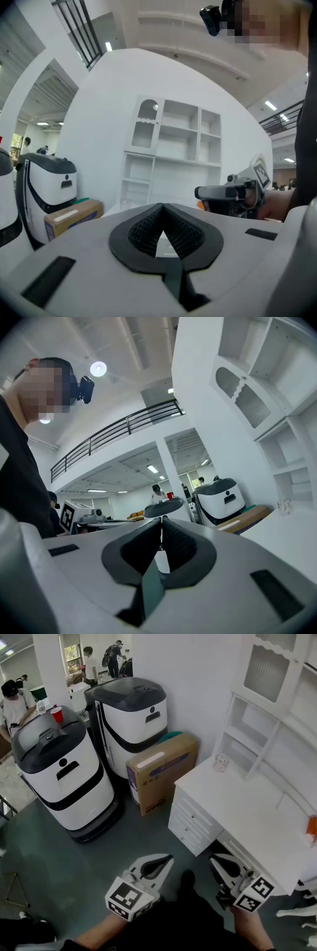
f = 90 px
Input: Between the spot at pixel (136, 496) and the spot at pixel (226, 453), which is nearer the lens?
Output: the spot at pixel (226, 453)
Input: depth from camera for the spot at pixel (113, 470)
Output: about 3.20 m
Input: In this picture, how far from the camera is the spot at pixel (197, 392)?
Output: about 1.21 m
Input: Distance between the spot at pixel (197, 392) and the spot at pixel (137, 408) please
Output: about 2.35 m
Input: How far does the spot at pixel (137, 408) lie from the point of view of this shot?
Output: about 2.86 m
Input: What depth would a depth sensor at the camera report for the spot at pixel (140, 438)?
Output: about 2.22 m
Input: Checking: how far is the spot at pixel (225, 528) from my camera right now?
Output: about 0.64 m
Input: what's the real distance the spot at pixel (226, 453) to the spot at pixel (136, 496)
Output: about 4.76 m
